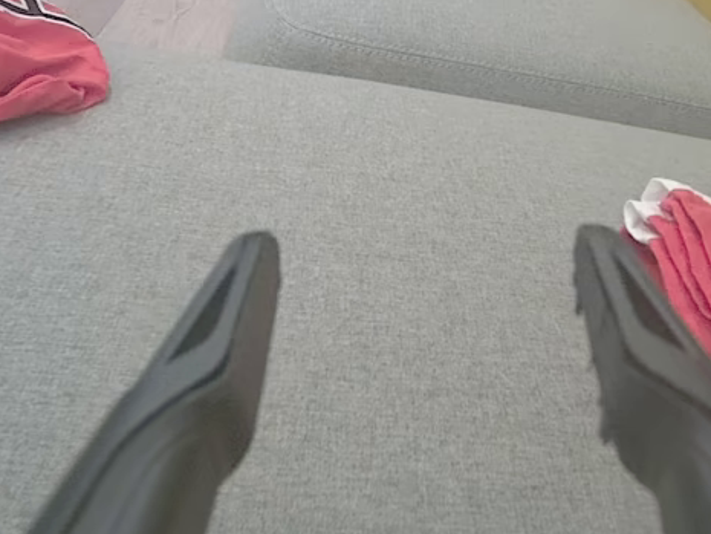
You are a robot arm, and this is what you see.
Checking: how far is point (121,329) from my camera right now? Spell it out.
twenty-six centimetres
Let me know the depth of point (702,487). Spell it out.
seven centimetres
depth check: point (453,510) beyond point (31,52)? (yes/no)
no
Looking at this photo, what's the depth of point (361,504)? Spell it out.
twenty-three centimetres
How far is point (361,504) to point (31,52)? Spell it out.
twenty-eight centimetres
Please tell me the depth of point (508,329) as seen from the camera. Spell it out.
twenty-nine centimetres
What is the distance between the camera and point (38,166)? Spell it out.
thirty-three centimetres
